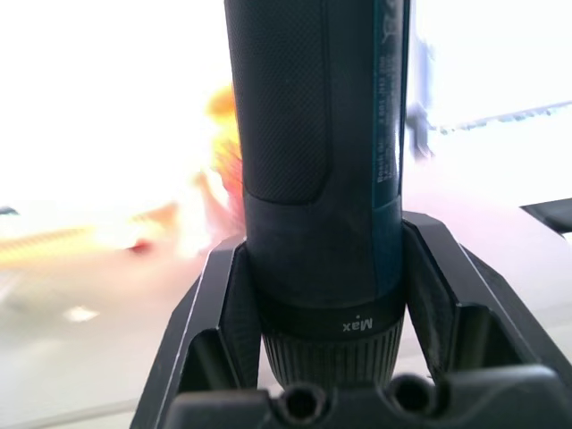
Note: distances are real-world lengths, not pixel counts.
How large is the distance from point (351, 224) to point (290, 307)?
2.4 centimetres

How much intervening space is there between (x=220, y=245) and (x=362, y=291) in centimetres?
3.6

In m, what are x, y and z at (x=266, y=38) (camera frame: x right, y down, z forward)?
(-0.004, -0.031, 0.060)

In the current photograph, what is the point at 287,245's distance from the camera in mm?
72

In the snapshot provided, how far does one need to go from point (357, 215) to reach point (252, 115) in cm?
2.8

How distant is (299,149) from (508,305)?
0.154 feet

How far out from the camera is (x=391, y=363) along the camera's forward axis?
92mm

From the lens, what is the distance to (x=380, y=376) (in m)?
0.09

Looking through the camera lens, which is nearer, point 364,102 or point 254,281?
point 364,102

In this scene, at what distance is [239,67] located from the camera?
0.07 meters

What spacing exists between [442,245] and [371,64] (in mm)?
39

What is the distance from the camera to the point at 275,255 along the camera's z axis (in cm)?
7.5

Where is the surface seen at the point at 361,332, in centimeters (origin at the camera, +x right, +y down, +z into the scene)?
(1.7, 2.7, 7.8)

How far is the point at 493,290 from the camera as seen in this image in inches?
2.50

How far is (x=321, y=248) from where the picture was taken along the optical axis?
7.0 centimetres

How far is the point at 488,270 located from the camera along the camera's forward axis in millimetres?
68

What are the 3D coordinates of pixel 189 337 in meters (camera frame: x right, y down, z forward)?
(-0.017, 0.022, 0.060)

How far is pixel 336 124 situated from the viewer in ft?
0.20
